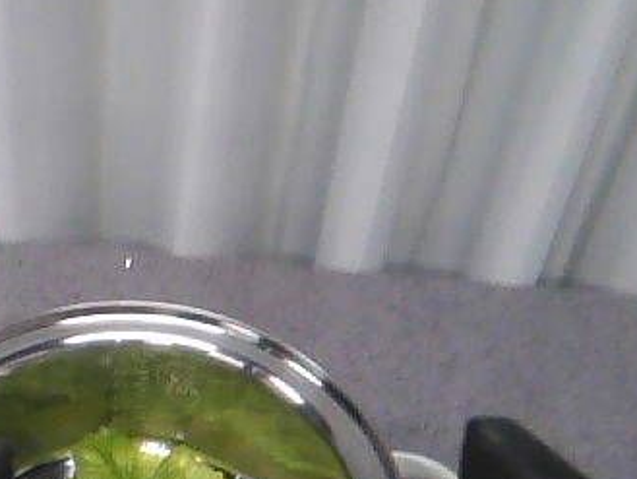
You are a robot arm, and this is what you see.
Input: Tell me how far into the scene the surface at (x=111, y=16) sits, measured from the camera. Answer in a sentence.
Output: I'd estimate 66.6 centimeters.
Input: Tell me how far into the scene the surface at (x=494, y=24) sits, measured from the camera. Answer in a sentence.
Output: I'd estimate 67.4 centimeters.
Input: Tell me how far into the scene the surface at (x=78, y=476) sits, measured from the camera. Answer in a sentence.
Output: I'd estimate 46.0 centimeters.
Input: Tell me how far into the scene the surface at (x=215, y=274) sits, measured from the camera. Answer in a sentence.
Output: I'd estimate 72.6 centimeters.
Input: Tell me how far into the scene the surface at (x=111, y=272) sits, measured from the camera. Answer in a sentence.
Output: I'd estimate 70.8 centimeters.
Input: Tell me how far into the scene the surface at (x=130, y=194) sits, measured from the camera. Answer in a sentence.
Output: I'd estimate 74.3 centimeters.
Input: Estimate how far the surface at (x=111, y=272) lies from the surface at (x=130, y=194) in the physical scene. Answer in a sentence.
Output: I'd say 7.0 centimeters.
